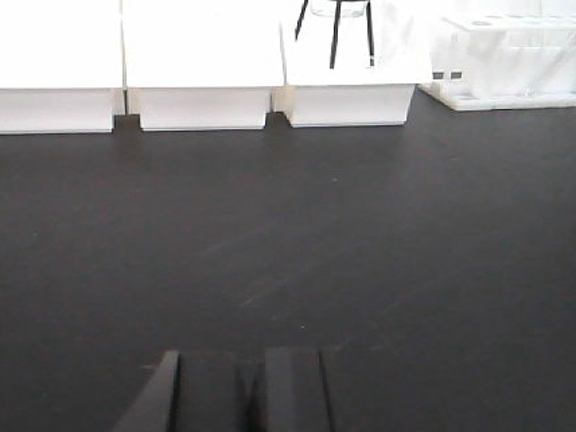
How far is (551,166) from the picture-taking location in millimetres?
652

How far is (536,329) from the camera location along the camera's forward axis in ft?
1.35

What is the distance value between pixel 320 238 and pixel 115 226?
153 millimetres

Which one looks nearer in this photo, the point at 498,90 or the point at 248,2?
the point at 248,2

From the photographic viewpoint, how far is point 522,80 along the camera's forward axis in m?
0.82

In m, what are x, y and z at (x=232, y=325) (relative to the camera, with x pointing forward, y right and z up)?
(0.391, -0.033, -0.065)

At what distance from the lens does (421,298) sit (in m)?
0.43

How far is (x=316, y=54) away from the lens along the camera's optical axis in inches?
28.13

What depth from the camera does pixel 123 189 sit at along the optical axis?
543 millimetres

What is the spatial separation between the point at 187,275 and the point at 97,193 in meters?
0.14

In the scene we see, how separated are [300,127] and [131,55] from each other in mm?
188

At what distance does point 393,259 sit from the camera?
47.5cm

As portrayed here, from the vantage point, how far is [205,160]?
60.8cm

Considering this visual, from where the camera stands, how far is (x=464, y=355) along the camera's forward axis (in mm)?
384

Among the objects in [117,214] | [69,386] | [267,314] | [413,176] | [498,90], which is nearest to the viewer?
[69,386]

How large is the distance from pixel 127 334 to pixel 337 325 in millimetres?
124

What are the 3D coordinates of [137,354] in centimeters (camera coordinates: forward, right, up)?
(36.0, -8.2, -7.6)

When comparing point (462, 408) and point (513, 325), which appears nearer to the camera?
point (462, 408)

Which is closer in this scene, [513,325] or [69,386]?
[69,386]

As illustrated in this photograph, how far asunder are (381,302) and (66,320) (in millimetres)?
194

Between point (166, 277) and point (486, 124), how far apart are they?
459mm

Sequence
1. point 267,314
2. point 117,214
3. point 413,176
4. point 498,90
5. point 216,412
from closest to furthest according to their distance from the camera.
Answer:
point 216,412
point 267,314
point 117,214
point 413,176
point 498,90

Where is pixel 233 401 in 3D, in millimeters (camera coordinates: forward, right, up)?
(97, -8, -27)
